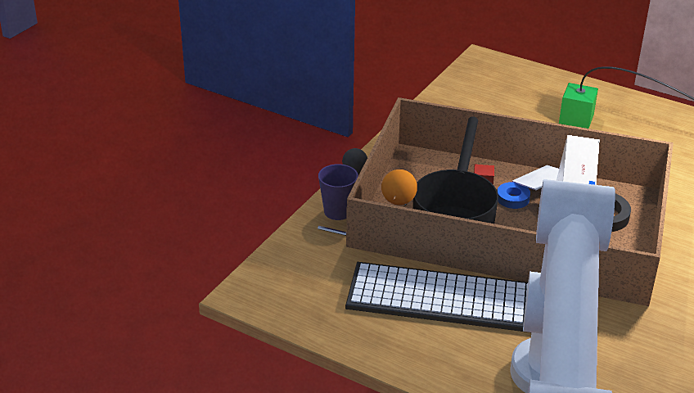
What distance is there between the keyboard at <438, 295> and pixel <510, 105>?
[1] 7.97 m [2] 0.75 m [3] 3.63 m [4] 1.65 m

[2]

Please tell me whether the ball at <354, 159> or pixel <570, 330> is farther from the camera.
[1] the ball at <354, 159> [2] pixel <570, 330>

[1]

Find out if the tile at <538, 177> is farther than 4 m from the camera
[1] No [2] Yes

[1]

